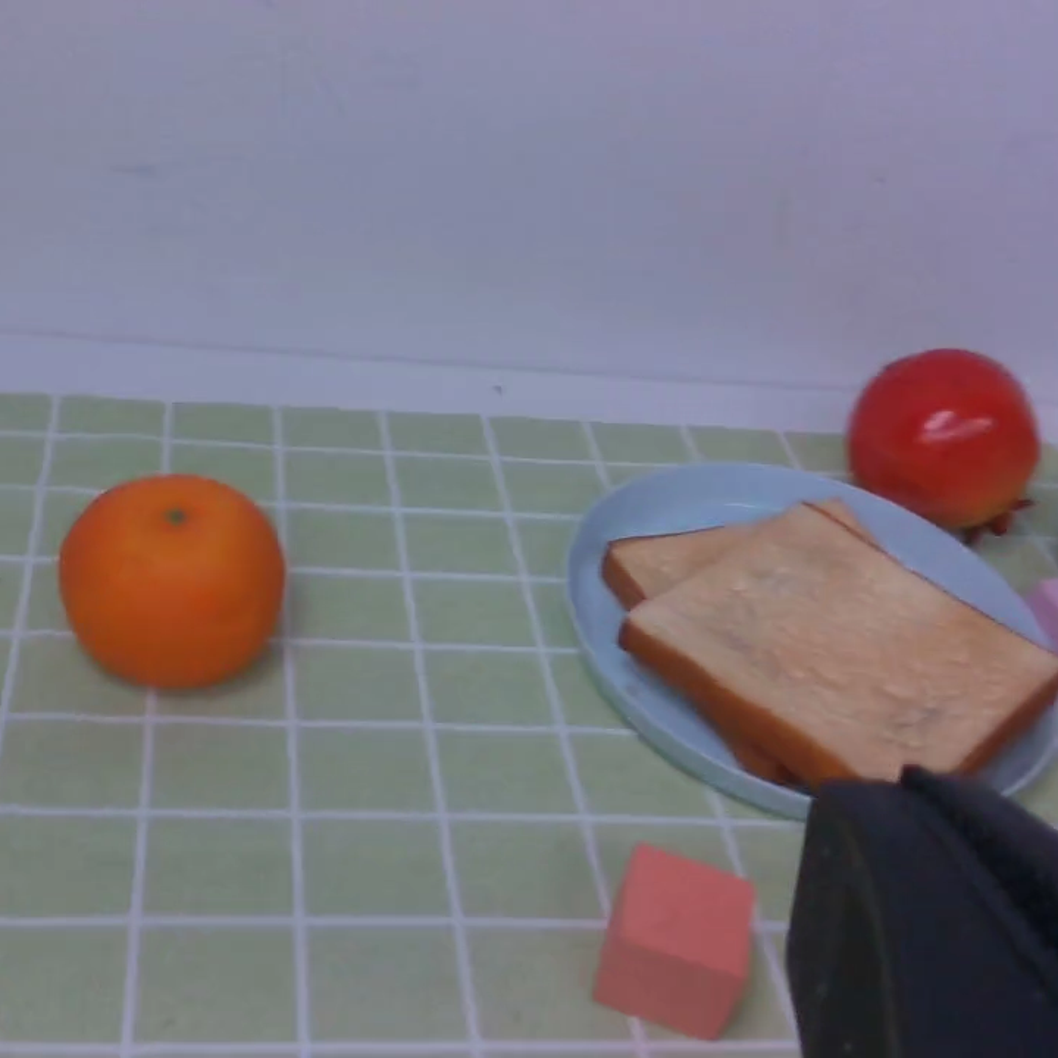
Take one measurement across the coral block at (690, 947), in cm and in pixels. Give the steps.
Physical span ≈ 3.9 cm
Edge pixels: (609, 922), (748, 965)
Apparent span = √((748 − 609)² + (965 − 922)²) = 145 px
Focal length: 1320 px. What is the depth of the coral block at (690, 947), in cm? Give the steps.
Distance from the camera = focal length × physical span ÷ apparent span = 1320 × 3.9 ÷ 145 = 35.5 cm
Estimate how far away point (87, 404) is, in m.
0.571
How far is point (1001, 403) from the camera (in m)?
0.535
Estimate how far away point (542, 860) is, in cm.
42.5
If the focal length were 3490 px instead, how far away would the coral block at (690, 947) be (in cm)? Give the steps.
Distance from the camera = focal length × physical span ÷ apparent span = 3490 × 3.9 ÷ 145 = 93.9 cm
